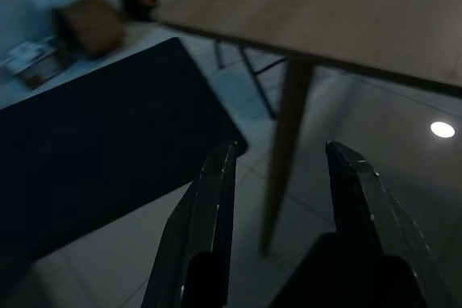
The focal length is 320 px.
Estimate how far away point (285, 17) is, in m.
0.280
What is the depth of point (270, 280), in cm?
81.6
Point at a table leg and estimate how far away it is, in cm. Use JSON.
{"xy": [298, 77], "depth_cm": 44.5}
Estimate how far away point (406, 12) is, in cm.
25.5
